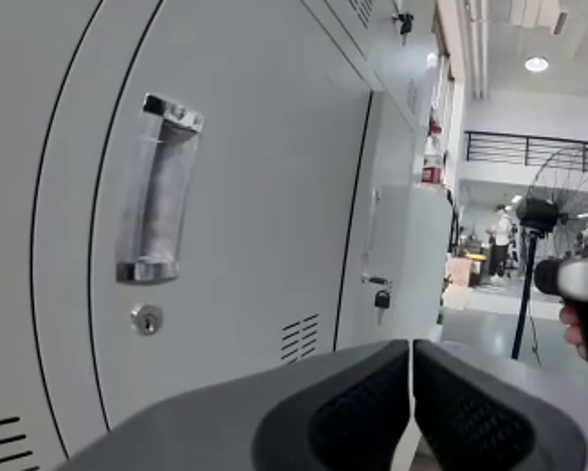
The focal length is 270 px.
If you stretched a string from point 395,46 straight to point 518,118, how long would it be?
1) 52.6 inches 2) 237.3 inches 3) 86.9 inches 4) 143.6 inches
2
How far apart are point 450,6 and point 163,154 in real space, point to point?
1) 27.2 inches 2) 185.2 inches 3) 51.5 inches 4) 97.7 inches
2
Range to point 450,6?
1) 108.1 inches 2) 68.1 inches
1
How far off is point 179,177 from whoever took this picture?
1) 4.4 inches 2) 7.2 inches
2
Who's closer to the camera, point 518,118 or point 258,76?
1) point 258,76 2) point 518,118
1
